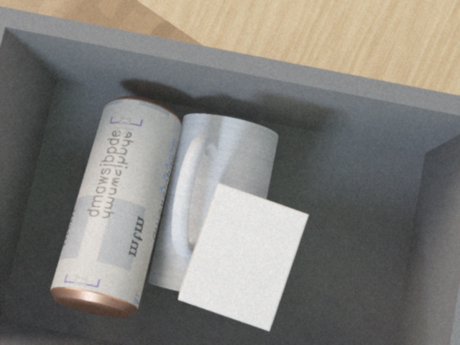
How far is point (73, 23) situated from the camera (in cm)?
38.8

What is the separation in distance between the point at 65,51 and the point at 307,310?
9.53 inches

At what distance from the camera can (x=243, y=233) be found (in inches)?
14.00

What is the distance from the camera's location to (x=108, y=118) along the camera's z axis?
0.433 meters

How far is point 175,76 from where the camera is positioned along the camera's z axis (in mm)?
422

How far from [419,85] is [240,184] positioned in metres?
0.172

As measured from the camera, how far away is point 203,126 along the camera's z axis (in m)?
0.436

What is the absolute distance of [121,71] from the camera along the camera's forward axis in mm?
437

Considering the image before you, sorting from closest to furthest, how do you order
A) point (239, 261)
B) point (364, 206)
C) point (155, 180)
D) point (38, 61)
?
point (239, 261)
point (155, 180)
point (38, 61)
point (364, 206)

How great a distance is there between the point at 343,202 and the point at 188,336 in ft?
0.483

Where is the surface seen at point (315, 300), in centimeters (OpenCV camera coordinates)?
(6.1, 9.1, 48.3)

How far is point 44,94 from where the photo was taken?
0.481m

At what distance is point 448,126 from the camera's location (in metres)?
0.409

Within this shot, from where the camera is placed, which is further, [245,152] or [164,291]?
[164,291]

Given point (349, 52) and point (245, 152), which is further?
point (349, 52)

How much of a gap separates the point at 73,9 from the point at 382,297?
0.313 m

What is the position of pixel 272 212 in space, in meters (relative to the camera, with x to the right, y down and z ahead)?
(0.022, 0.021, 0.357)

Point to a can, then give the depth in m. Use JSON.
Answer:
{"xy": [118, 209], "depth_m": 0.403}
